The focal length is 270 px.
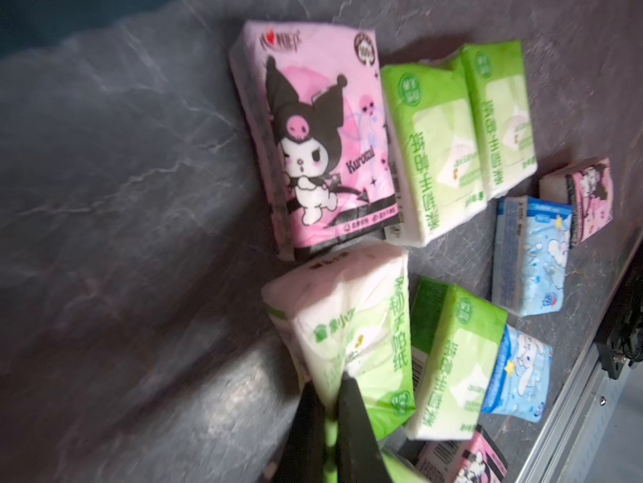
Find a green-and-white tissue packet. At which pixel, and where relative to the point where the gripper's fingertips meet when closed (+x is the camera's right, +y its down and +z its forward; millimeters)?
(348,335), offset (6, -21, -8)

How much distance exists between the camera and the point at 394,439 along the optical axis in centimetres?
15.9

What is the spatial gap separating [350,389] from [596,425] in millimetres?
413

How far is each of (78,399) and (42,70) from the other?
0.096 m

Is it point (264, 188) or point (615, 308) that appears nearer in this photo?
point (264, 188)

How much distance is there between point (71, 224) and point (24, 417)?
0.187ft

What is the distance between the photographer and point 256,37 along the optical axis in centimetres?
8.3

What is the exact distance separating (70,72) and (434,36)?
6.59 inches

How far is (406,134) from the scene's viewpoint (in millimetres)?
111

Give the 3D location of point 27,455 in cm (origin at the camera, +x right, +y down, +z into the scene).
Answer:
(-9.1, 6.2, 8.7)

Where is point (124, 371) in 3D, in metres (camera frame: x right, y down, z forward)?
(-0.069, 0.042, 0.097)

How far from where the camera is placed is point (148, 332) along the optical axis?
99 mm

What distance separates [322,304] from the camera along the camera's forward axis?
3.21 inches

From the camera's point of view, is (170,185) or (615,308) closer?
(170,185)

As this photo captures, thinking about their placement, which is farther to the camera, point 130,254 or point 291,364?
point 291,364

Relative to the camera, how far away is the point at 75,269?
0.089 meters

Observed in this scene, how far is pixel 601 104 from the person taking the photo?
0.853 ft

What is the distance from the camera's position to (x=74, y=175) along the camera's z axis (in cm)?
8.7
